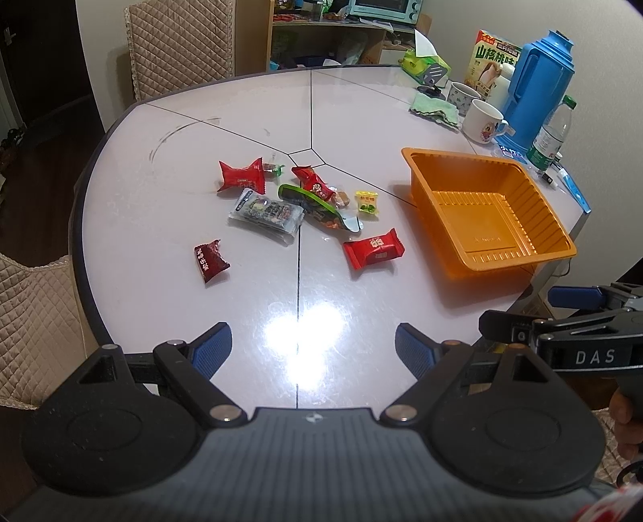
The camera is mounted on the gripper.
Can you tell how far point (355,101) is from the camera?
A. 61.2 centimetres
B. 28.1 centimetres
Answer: A
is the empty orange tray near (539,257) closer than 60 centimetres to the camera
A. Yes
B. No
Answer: A
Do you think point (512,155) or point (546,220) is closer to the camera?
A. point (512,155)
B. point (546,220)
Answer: B
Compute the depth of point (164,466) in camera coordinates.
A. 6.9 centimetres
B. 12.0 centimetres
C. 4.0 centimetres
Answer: C
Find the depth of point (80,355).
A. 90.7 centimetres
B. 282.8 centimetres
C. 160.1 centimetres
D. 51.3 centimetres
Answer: D
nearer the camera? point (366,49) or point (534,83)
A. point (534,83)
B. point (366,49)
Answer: A
